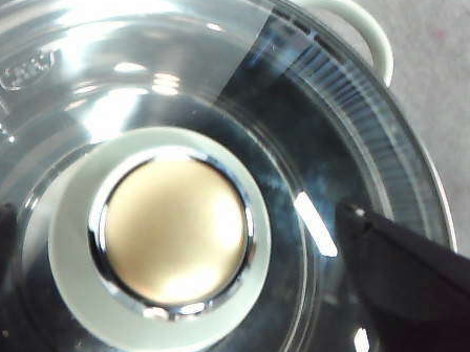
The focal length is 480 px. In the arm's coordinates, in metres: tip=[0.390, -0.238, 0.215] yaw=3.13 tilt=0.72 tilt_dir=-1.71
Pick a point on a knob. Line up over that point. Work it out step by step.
Knob: pixel (172, 234)
Where the gripper would land: (178, 236)
Offset right in the picture ≈ -0.002 m
Offset up in the picture ≈ 0.000 m
Picture right, in the arm's axes = (cos(yaw), sin(yaw)) = (cos(3.13), sin(3.13)) = (-1.000, 0.012)
Picture up, in the arm's axes = (-sin(yaw), cos(yaw)) = (-0.012, -1.000)
Move = offset right · picture right + offset up · picture up = -0.002 · (-1.000, 0.012) + 0.000 · (-0.012, -1.000) = (0.002, 0.000) m
Goal = tip + move = (0.390, -0.238) + (0.002, 0.000) = (0.392, -0.238) m
Length of the move = √(0.002² + 0.000²) = 0.002 m
Lined up before the move (within 0.02 m)? 0.002 < 0.02, so yes
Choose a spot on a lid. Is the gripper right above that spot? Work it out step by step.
Lid: pixel (148, 37)
Where the gripper would land: (178, 236)
Offset right in the picture ≈ -0.006 m
Offset up in the picture ≈ 0.098 m
Picture right, in the arm's axes = (cos(yaw), sin(yaw)) = (cos(3.13), sin(3.13)) = (-1.000, 0.012)
Picture up, in the arm's axes = (-sin(yaw), cos(yaw)) = (-0.012, -1.000)
Move = offset right · picture right + offset up · picture up = -0.006 · (-1.000, 0.012) + 0.098 · (-0.012, -1.000) = (0.005, -0.098) m
Goal = tip + move = (0.390, -0.238) + (0.005, -0.098) = (0.395, -0.336) m
Length of the move = √(0.005² + (-0.098)²) = 0.098 m
Lined up (within 0.02 m)? 0.098 ≥ 0.02, so no
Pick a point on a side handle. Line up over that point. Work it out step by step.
Side handle: pixel (365, 21)
Where the gripper would land: (178, 236)
Offset right in the picture ≈ 0.099 m
Offset up in the picture ≈ 0.110 m
Picture right, in the arm's axes = (cos(yaw), sin(yaw)) = (cos(3.13), sin(3.13)) = (-1.000, 0.012)
Picture up, in the arm's axes = (-sin(yaw), cos(yaw)) = (-0.012, -1.000)
Move = offset right · picture right + offset up · picture up = 0.099 · (-1.000, 0.012) + 0.110 · (-0.012, -1.000) = (-0.100, -0.109) m
Goal = tip + move = (0.390, -0.238) + (-0.100, -0.109) = (0.290, -0.347) m
Length of the move = √((-0.100)² + (-0.109)²) = 0.148 m
Lined up before the move (within 0.02 m)? 0.148 ≥ 0.02, so no
